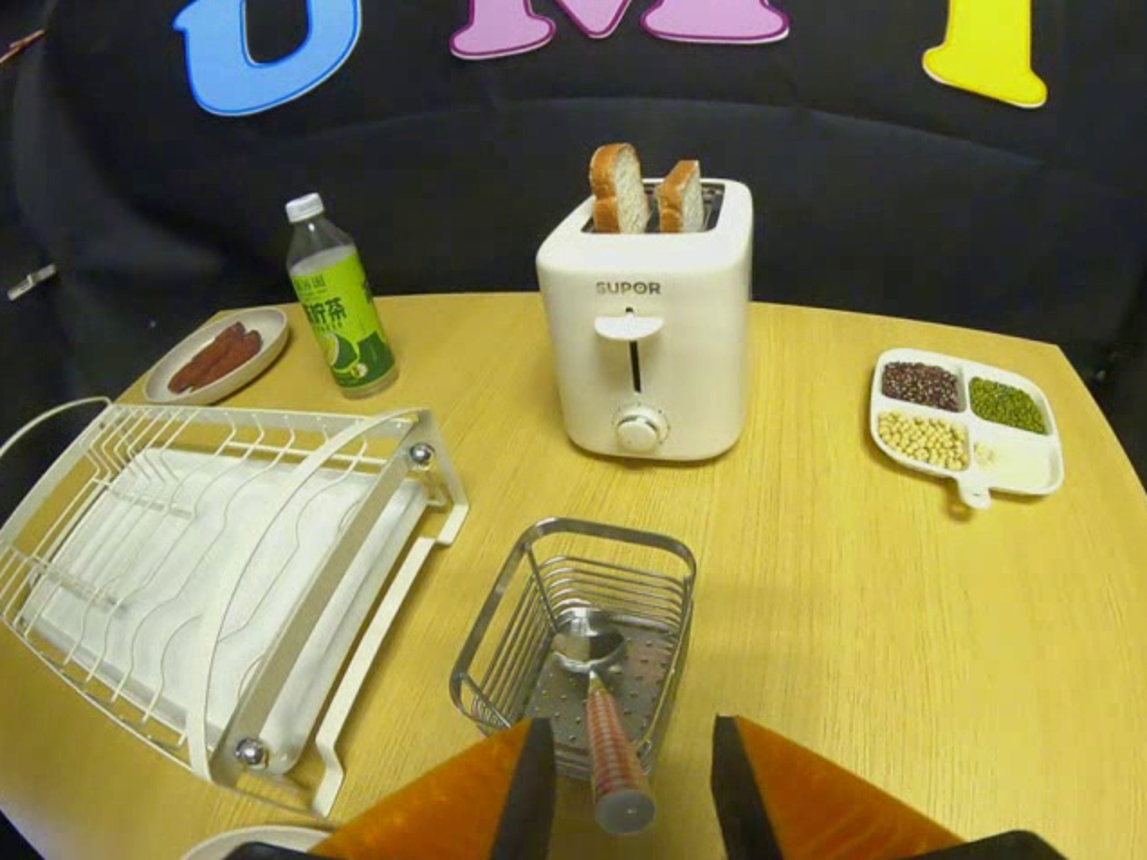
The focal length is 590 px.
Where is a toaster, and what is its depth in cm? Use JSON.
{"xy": [644, 289], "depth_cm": 28.9}
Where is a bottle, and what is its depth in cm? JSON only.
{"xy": [323, 253], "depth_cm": 36.5}
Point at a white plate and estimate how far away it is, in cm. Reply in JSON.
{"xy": [267, 316], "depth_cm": 57.2}
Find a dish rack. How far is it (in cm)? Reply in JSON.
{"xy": [195, 556], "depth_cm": 33.8}
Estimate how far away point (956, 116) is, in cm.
42.9
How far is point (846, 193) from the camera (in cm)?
52.9
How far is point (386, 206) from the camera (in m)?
0.575
